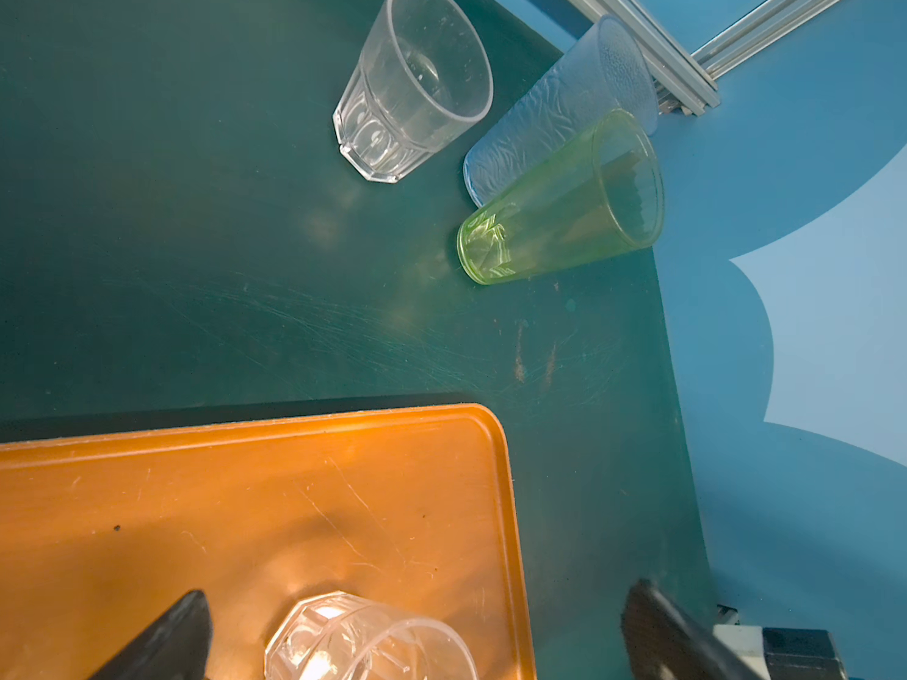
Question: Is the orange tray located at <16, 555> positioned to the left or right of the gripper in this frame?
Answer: left

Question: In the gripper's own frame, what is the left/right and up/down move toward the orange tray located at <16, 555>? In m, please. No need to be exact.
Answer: left: 0.16 m, then down: 0.05 m

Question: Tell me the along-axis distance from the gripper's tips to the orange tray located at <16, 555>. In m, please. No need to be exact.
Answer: about 0.06 m

